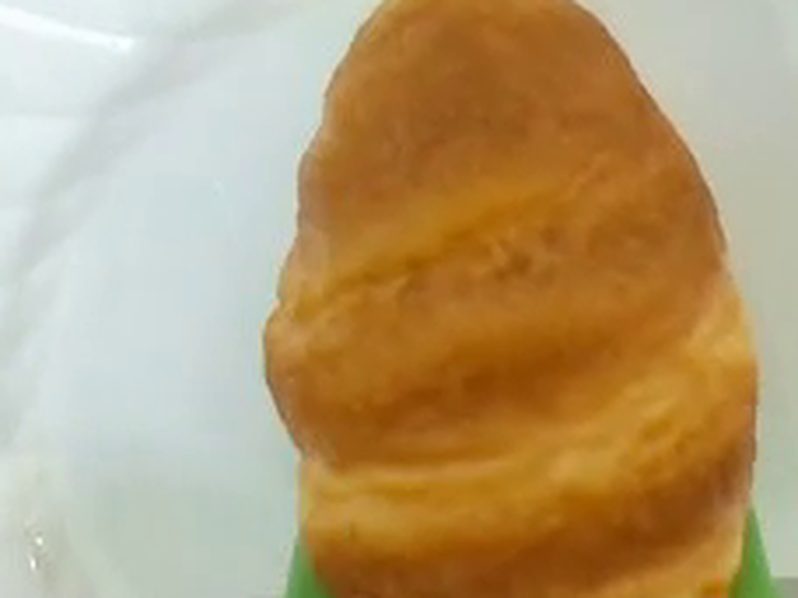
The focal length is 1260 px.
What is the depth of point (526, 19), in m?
0.108
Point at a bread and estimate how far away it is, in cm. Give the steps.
Pixel: (523, 435)
Opposite edges: (300, 469), (754, 443)
Span in the image = √((754 − 300)² + (469 − 443)²) = 455 px
Physical span ≈ 4.0 cm
Depth = focal length × physical span / span in the image = 1260 × 4.0 / 455 = 11.1 cm
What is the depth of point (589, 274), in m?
0.103
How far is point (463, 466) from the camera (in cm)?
10.2
